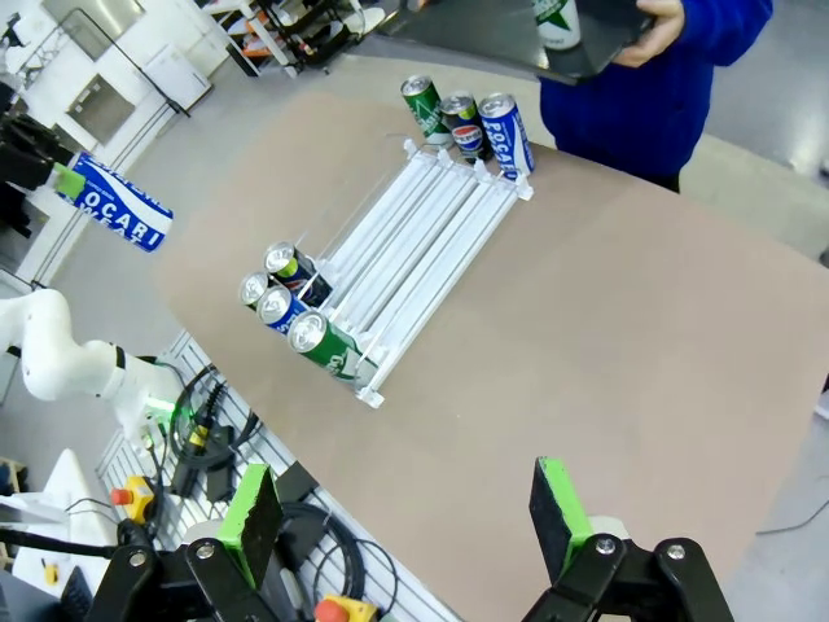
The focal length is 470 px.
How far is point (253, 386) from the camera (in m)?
0.707
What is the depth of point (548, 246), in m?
0.607
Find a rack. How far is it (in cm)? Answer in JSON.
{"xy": [402, 252], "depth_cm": 69.2}
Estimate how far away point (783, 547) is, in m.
0.938
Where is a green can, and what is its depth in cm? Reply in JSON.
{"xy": [315, 337], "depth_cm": 51.1}
